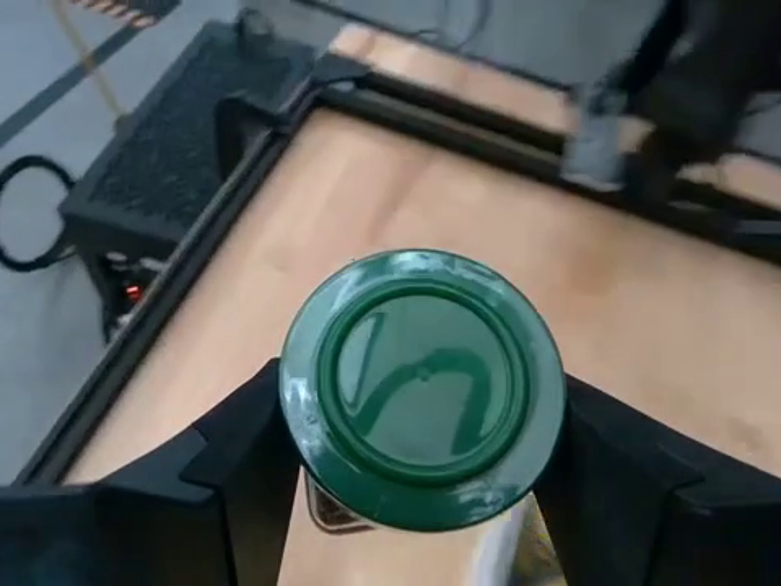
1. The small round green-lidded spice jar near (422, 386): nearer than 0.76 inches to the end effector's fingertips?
No
